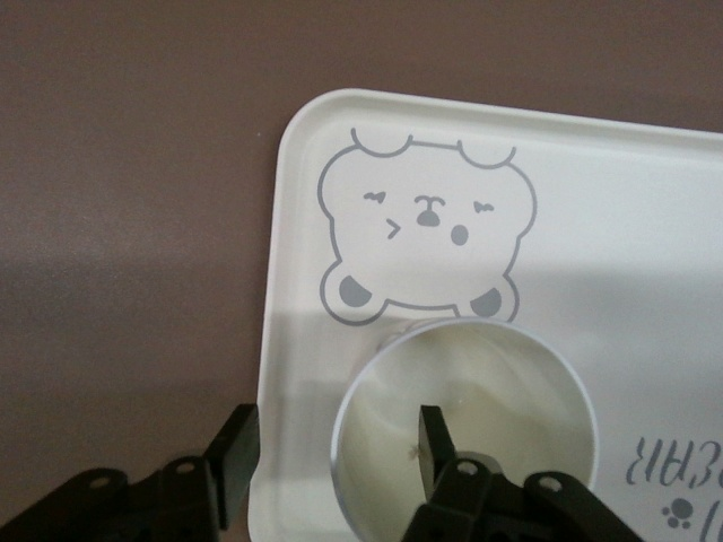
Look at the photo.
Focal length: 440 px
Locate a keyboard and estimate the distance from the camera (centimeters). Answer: No keyboard in view, so I can't say.
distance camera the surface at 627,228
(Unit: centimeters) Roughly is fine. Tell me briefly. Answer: About 21 centimetres.
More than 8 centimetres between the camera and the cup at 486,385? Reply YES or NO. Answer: YES
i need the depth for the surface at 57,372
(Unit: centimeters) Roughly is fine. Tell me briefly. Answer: Estimated at 20 centimetres.
